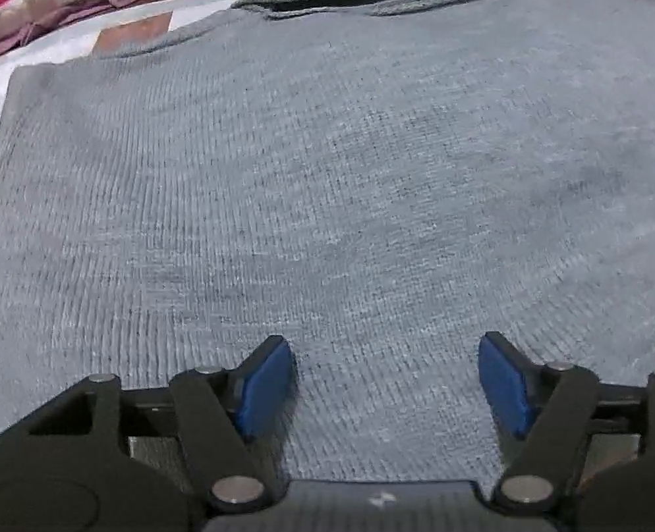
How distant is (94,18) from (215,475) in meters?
0.46

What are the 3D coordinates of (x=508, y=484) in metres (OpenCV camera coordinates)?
(0.025, 0.032, 0.062)

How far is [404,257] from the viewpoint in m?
0.18

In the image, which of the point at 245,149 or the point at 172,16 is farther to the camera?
the point at 172,16

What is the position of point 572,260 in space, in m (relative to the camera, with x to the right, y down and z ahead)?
(0.092, -0.001, 0.169)

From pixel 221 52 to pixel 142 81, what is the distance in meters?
0.05

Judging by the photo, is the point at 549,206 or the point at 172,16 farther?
the point at 172,16

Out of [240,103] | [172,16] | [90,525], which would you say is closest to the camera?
[90,525]

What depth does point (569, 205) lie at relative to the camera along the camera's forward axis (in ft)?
0.59

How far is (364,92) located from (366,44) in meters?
0.05

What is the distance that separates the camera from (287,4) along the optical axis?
0.940 feet

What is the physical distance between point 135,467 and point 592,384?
0.281ft

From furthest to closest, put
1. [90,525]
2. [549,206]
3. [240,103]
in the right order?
[240,103] > [549,206] > [90,525]

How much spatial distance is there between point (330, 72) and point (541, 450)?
21.3cm

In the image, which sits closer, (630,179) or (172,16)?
(630,179)

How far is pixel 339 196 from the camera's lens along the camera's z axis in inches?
7.65

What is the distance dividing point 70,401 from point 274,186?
0.13 meters

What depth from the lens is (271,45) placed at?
257mm

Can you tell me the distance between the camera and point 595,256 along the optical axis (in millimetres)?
168

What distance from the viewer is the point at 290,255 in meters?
0.18

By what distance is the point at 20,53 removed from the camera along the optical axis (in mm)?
363

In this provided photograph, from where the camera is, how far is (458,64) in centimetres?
23.0

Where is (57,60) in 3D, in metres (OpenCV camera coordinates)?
(-0.231, -0.165, 0.339)
